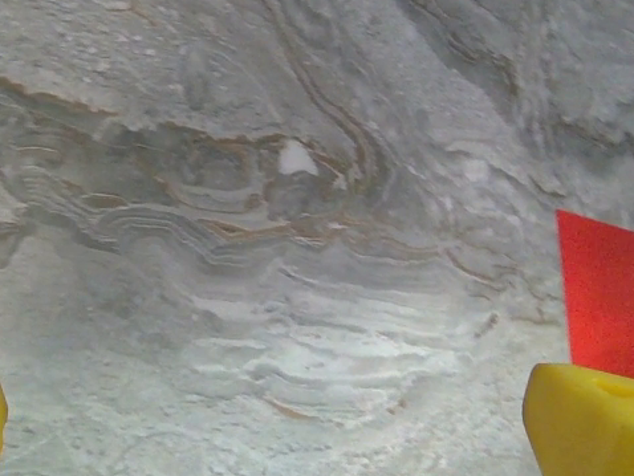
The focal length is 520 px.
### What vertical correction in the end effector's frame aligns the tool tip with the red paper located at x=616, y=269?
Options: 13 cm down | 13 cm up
13 cm down

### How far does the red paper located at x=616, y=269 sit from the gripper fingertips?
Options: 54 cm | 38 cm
38 cm

